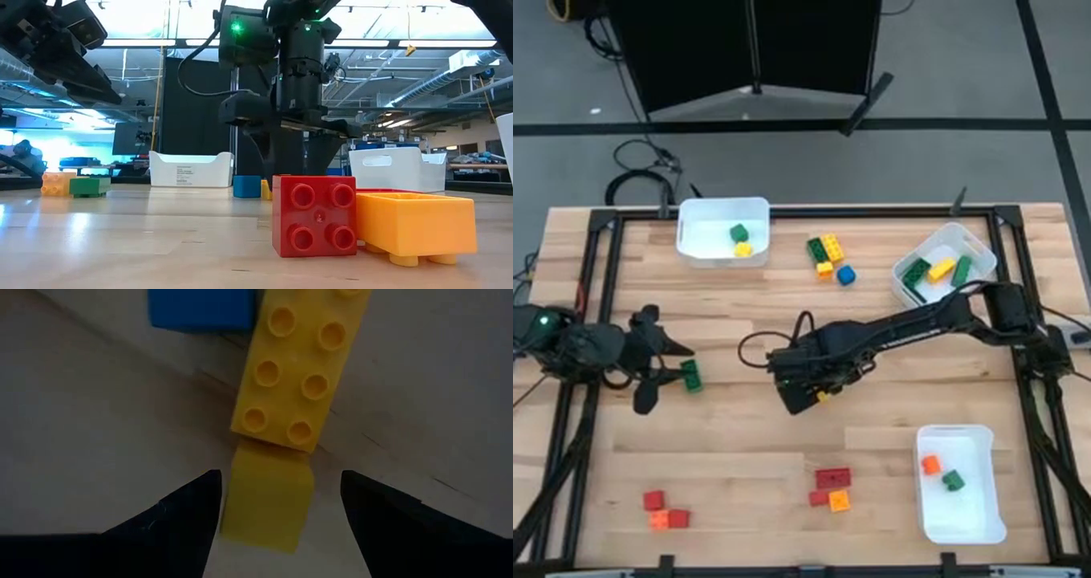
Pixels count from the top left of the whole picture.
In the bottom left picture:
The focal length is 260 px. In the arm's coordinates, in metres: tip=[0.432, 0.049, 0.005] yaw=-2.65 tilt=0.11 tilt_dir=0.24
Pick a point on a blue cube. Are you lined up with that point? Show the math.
Blue cube: pixel (201, 307)
Going straight down, the gripper lands at: (284, 479)
Offset right in the picture: about -0.025 m
Offset up in the picture: about 0.063 m
Picture right, in the arm's axes = (cos(yaw), sin(yaw)) = (cos(-2.65), sin(-2.65)) = (-0.882, -0.472)
Picture up, in the arm's axes = (-sin(yaw), cos(yaw)) = (0.472, -0.882)
Move = offset right * picture right + offset up * picture up = -0.025 * (-0.882, -0.472) + 0.063 * (0.472, -0.882) = (0.052, -0.044) m
Goal = tip + move = (0.432, 0.049) + (0.052, -0.044) = (0.484, 0.005) m
Distance to move = sqrt(0.052^2 + (-0.044)^2) = 0.068 m
Lined up (within 0.02 m)? 0.068 >= 0.02, so no
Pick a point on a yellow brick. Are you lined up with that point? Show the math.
Yellow brick: pixel (301, 366)
Going straight down, the gripper lands at: (284, 479)
Offset right in the picture: about 0.004 m
Offset up in the picture: about 0.047 m
Picture right, in the arm's axes = (cos(yaw), sin(yaw)) = (cos(-2.65), sin(-2.65)) = (-0.882, -0.472)
Picture up, in the arm's axes = (-sin(yaw), cos(yaw)) = (0.472, -0.882)
Move = offset right * picture right + offset up * picture up = 0.004 * (-0.882, -0.472) + 0.047 * (0.472, -0.882) = (0.019, -0.043) m
Goal = tip + move = (0.432, 0.049) + (0.019, -0.043) = (0.451, 0.006) m
Distance to move = sqrt(0.019^2 + (-0.043)^2) = 0.047 m
Lined up (within 0.02 m)? 0.047 >= 0.02, so no
